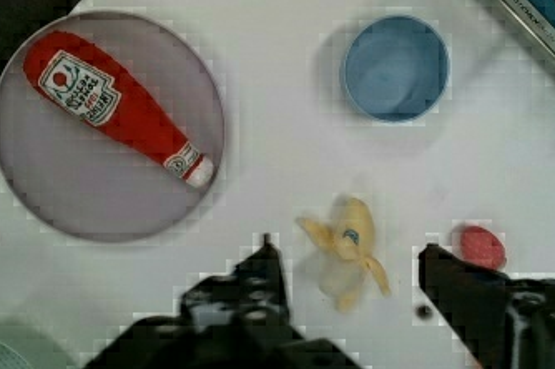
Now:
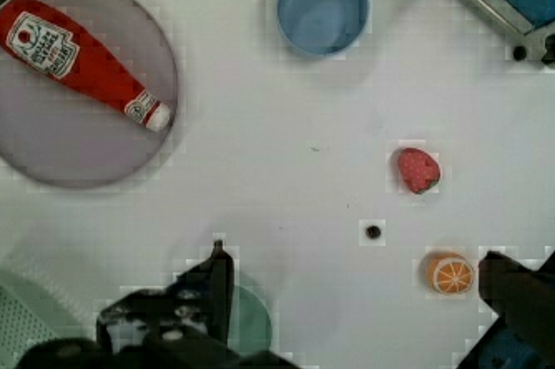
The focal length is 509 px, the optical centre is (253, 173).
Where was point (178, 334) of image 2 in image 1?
on the gripper
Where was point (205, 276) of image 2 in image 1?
on the gripper
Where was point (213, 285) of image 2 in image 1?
on the gripper
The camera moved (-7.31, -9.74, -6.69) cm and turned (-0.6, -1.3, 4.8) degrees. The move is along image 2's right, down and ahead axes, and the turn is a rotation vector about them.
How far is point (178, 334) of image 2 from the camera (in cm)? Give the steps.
Match in image 1: it moves with the camera, so can't triangulate
Depth by eye ≈ 9.9 cm
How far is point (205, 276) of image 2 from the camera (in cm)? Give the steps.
Match in image 1: it moves with the camera, so can't triangulate
Depth by eye ≈ 13.4 cm
